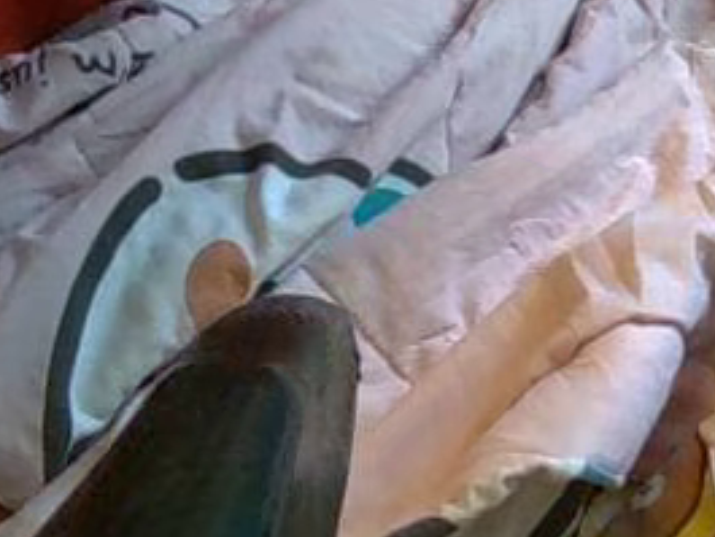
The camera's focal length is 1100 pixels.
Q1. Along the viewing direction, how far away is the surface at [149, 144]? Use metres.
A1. 0.437 metres

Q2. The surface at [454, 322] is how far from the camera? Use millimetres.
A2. 428 millimetres

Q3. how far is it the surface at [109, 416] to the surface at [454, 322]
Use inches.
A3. 5.2 inches

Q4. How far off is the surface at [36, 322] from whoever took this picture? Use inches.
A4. 16.1 inches

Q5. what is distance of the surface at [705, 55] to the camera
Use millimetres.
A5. 533 millimetres

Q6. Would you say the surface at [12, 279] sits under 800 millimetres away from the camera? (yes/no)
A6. yes

